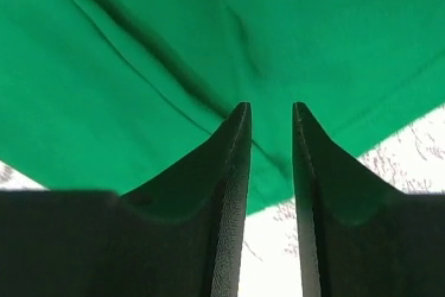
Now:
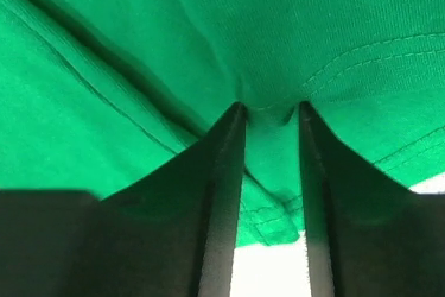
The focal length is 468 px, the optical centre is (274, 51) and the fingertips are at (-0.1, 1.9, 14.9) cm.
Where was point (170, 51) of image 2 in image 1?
[185, 24]
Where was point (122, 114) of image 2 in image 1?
[144, 80]
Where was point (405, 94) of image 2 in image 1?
[376, 51]
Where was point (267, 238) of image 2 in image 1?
[265, 196]
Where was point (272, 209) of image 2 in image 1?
[269, 170]
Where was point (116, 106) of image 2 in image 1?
[140, 72]
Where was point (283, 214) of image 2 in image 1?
[278, 175]
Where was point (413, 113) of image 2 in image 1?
[384, 69]
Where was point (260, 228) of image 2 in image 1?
[259, 189]
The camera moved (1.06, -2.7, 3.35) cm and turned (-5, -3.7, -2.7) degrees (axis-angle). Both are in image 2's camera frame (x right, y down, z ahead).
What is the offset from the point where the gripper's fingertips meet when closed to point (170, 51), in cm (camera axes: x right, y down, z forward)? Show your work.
Same point in image 1: (185, 24)
Lens distortion: small
With the camera's turn undone = (185, 24) rotated by (5, 3.7, 2.7) degrees = (218, -20)
Shift in y = -20 - 51 = -71 px
Pixels from centre = -20 - 51 = -71 px
Depth = (focal length * move down - pixels from centre * move ahead) / shift = (468 * (-2.7) - (-71) * 3.35) / (-71) = (-1263.6 - (-237.85)) / (-71) = -1025.75 / (-71) = 14.4 cm
Right of the camera = (x - centre x) * depth / focal length = (170 - 274) * 14.4 / 468 = -3.2 cm
Down from the camera = (y - centre y) * depth / focal length = (51 - 51) * 14.4 / 468 = 0.0 cm
From the fingertips = (right, down, depth) - fingertips = (-3.2, 0.0, 14.4) - (-0.1, 1.9, 14.9) = (-3.1, -1.9, -0.5) cm
Would closing now pinch that exact spot? maybe
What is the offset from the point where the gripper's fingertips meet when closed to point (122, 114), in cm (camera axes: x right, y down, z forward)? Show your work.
Same point in image 1: (144, 80)
Lens distortion: small
With the camera's turn undone = (144, 80) rotated by (5, 3.7, 2.7) degrees = (176, 34)
Shift in y = 34 - 114 = -80 px
Pixels from centre = 34 - 51 = -17 px
Depth = (focal length * move down - pixels from centre * move ahead) / shift = (468 * (-2.7) - (-17) * 3.35) / (-80) = (-1263.6 - (-56.95)) / (-80) = -1206.65 / (-80) = 15.1 cm
Right of the camera = (x - centre x) * depth / focal length = (122 - 274) * 15.1 / 468 = -4.9 cm
Down from the camera = (y - centre y) * depth / focal length = (114 - 51) * 15.1 / 468 = 2.0 cm
From the fingertips = (right, down, depth) - fingertips = (-4.9, 2.0, 15.1) - (-0.1, 1.9, 14.9) = (-4.8, 0.1, 0.2) cm
Would closing now pinch that exact spot? maybe
